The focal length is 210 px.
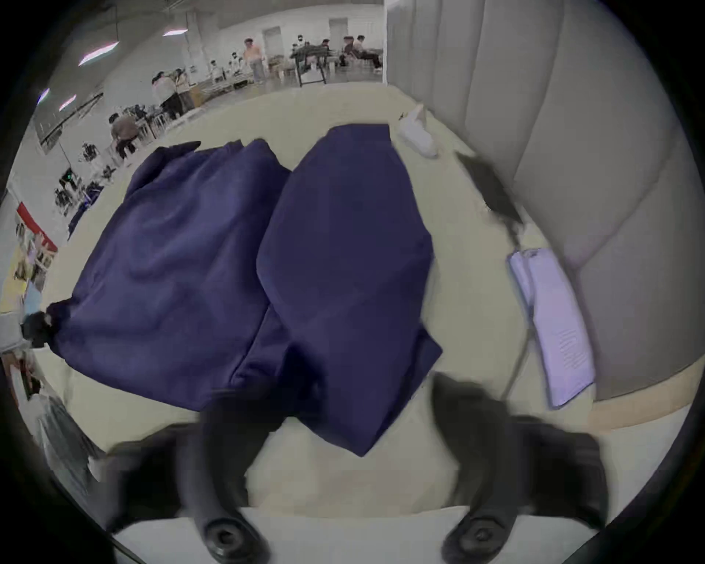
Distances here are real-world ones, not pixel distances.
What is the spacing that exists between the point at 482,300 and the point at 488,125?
0.291m

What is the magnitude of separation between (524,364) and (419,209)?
7.28 inches

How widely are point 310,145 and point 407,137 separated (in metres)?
0.154

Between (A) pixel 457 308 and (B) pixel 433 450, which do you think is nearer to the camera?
(B) pixel 433 450

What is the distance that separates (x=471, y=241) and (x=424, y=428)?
0.576 feet

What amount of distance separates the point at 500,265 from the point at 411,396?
0.153m

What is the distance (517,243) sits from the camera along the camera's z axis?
0.187m

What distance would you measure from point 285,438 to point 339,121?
18.88 inches

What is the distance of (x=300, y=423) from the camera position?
12.1 cm

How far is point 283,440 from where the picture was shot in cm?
11.4

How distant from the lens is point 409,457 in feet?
0.355

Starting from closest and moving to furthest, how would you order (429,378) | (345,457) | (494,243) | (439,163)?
(345,457) → (429,378) → (494,243) → (439,163)

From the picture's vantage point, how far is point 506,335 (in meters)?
0.145

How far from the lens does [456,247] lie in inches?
7.30

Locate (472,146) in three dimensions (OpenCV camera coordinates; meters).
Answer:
(0.217, -0.247, 0.284)

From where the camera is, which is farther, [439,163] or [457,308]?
[439,163]

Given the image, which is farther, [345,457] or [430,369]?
[430,369]

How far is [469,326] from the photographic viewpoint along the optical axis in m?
0.150

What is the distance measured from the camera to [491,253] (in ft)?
0.598

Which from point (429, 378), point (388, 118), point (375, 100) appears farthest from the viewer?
point (375, 100)

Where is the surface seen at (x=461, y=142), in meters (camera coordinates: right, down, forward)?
(0.206, -0.267, 0.305)

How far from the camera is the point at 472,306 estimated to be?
6.23 inches

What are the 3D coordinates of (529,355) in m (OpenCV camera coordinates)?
(0.156, 0.064, 0.133)
